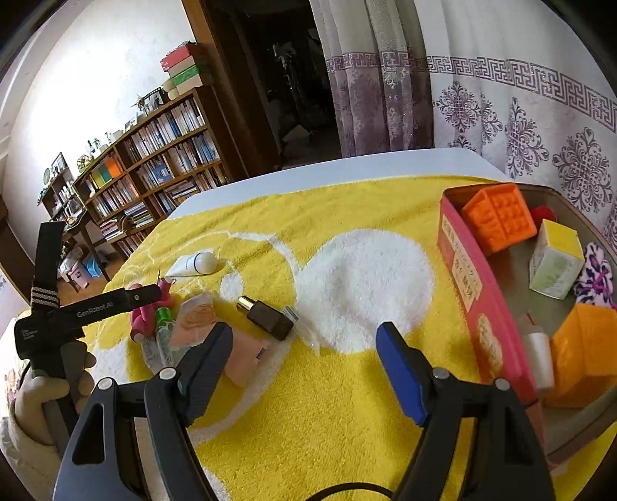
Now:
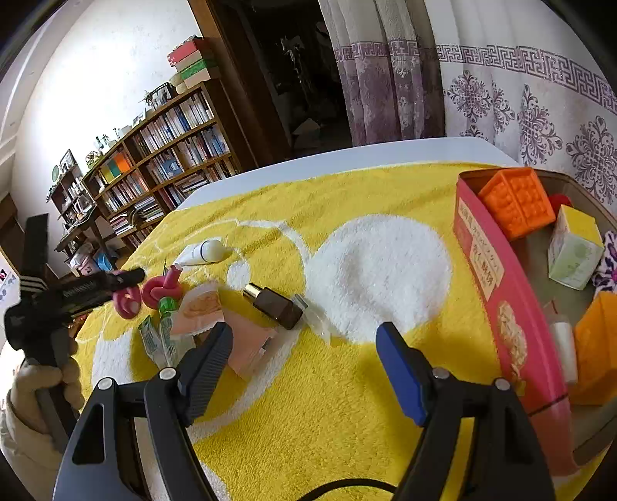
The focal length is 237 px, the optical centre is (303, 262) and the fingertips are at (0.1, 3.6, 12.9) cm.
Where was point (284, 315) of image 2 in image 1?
[276, 326]
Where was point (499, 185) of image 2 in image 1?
[482, 202]
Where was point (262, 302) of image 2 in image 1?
[255, 314]
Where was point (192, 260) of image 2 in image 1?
[185, 271]
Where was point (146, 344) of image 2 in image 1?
[144, 352]
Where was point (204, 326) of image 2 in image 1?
[201, 338]
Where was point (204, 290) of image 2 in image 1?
[199, 302]
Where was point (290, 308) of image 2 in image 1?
[281, 321]
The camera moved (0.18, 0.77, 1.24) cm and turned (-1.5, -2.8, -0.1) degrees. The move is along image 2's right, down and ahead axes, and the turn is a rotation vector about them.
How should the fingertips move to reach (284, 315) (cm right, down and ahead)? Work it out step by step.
Match in image 1: (276, 326)
Lens distortion: small
Corrected for the turn = (276, 326) rotated by (1.5, 2.8, 0.1) degrees = (288, 319)
Parallax in x = 288 - 284 = 4 px, too small to triangulate
Estimated depth ≈ 17.3 cm
Right of the camera = (x - centre x) * depth / focal length = (284 - 303) * 17.3 / 237 = -1.4 cm
Down from the camera = (y - centre y) * depth / focal length = (315 - 262) * 17.3 / 237 = 3.9 cm
Offset = (right, down, depth) - fingertips = (-1.4, 3.9, 17.3) - (0.1, 3.6, 12.9) = (-1.5, 0.3, 4.4) cm
Is that point where the fingertips would close? no
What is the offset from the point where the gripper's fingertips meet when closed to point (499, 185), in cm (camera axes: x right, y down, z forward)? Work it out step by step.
Match in image 1: (482, 202)
Lens distortion: too large to triangulate
Estimated depth ≈ 13.6 cm
Right of the camera ≈ 16.1 cm
Down from the camera ≈ -6.4 cm
Offset = (right, down, depth) - fingertips = (16.1, -6.4, 13.6) - (0.1, 3.6, 12.9) = (16.0, -10.0, 0.7) cm
Is that point where the fingertips would close? no
